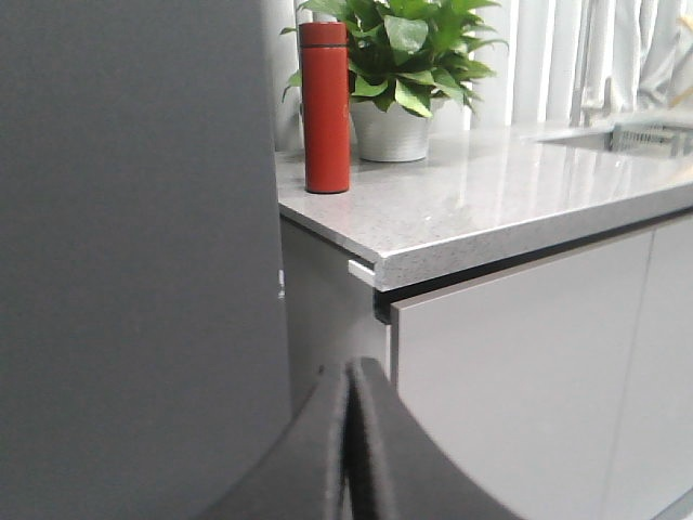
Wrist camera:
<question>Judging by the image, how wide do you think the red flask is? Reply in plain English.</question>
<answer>73 millimeters, roughly.</answer>
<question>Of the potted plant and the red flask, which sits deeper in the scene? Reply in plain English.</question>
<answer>It would be the potted plant.</answer>
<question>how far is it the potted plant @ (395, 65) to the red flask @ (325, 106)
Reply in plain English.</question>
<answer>About 200 millimeters.</answer>
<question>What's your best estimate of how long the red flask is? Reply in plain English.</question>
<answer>Roughly 255 millimeters.</answer>
